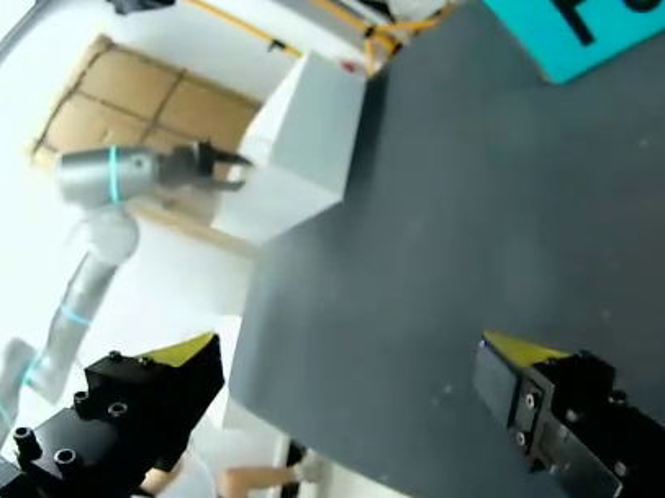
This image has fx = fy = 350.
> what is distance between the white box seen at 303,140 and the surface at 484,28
13.1 inches
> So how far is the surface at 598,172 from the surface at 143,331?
65.9 inches
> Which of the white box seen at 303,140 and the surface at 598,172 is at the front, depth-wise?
the surface at 598,172
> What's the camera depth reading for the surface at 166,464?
2.8 inches
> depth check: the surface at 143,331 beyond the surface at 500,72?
yes
